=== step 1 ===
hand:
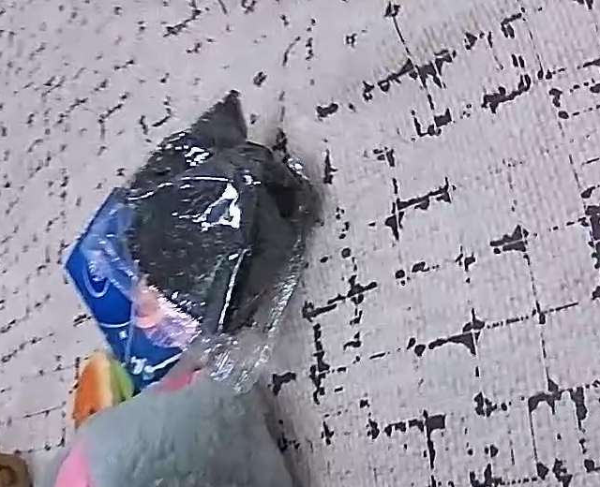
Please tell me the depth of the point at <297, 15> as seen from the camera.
approximately 26.7 cm

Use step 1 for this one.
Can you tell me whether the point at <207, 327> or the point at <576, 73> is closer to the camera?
the point at <576, 73>

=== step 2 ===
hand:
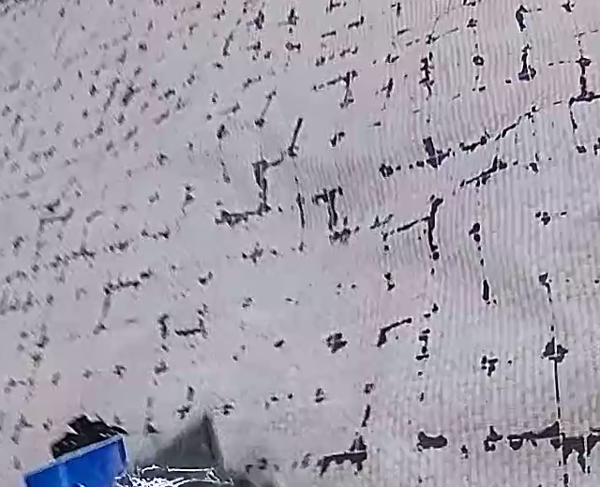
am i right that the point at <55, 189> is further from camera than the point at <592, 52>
yes

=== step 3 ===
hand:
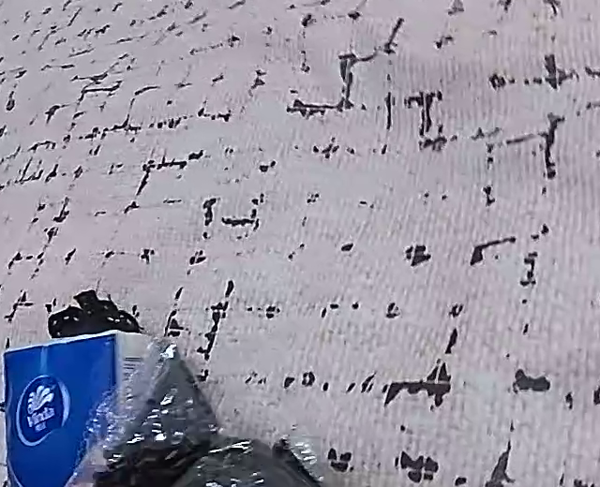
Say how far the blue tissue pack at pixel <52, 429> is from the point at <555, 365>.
approximately 12.7 cm

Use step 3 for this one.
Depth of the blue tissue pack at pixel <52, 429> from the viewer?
approximately 17.0 cm

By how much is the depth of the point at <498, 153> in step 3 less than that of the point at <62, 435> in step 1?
15.5 cm

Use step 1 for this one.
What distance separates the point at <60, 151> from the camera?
approximately 39.7 cm

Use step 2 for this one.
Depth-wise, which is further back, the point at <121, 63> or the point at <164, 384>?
the point at <121, 63>

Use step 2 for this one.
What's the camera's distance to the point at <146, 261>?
approximately 30.2 cm

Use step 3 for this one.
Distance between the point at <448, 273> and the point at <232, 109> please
approximately 12.4 cm

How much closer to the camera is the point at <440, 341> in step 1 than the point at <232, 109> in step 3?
7.5 cm

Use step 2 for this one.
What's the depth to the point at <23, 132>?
approximately 44.9 cm

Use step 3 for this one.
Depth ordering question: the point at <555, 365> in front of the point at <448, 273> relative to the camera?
yes

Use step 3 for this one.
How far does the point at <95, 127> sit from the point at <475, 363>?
approximately 21.6 cm

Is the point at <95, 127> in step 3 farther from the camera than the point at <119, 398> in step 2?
yes

